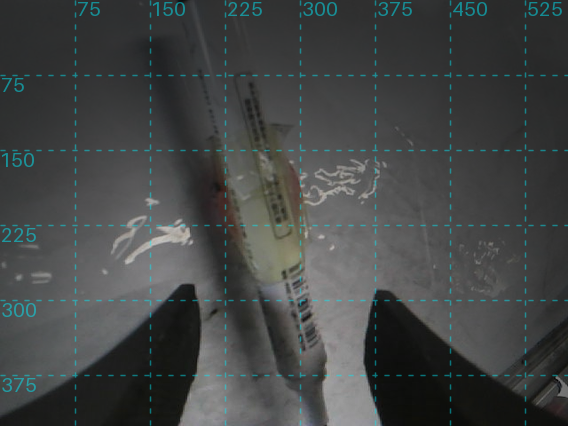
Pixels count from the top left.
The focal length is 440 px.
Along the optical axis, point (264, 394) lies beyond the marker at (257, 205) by 2.9 cm.
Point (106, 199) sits 11.7 cm from the camera.
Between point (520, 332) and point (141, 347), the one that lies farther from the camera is point (520, 332).
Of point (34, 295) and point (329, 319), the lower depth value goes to point (34, 295).
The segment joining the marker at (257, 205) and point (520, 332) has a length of 18.7 cm.
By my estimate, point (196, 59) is 10.7 cm from the camera.
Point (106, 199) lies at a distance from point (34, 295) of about 2.8 cm.
